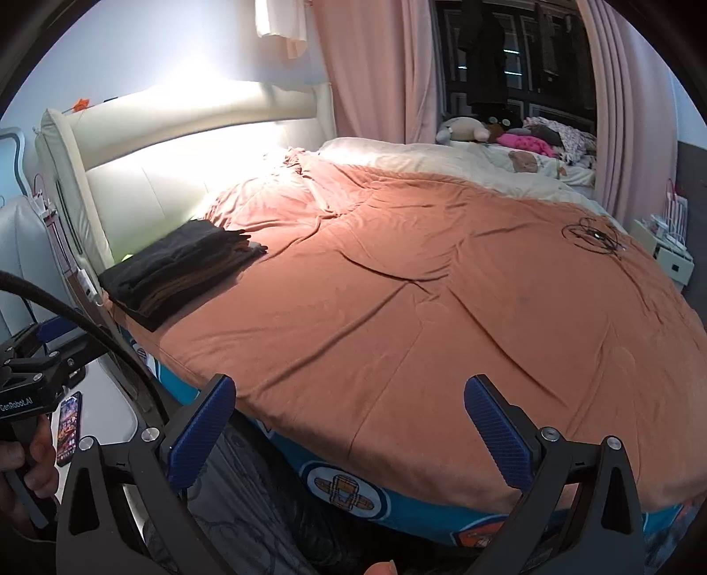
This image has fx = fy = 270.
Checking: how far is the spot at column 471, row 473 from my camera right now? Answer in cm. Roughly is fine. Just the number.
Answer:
20
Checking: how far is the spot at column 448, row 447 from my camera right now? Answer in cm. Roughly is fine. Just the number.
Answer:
22
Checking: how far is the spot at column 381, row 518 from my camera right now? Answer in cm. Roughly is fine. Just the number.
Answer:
34
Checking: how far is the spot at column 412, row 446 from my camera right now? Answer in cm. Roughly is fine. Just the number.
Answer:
23
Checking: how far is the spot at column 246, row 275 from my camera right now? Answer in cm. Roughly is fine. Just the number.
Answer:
51
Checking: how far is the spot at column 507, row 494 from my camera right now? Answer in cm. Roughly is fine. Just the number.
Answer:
18
